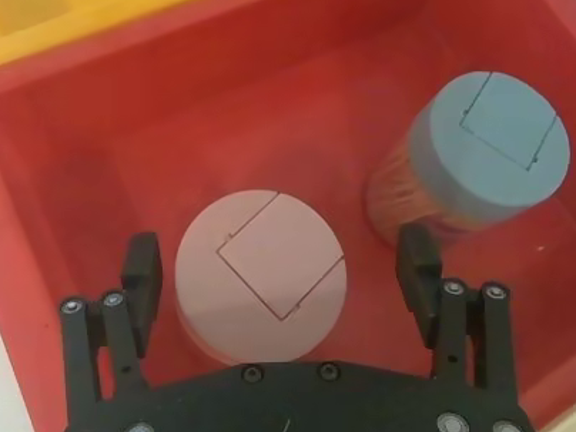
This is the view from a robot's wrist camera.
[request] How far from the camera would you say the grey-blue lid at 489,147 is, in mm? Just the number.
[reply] 183
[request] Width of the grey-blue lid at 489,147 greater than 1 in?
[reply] yes
